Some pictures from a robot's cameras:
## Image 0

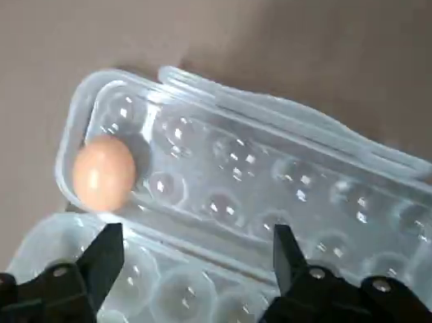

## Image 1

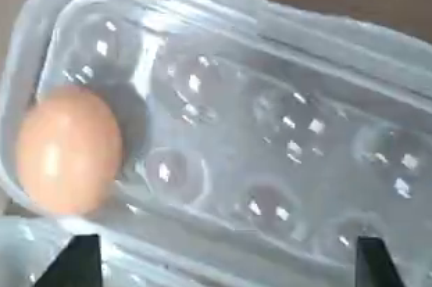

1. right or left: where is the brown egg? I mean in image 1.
left
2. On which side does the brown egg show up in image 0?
left
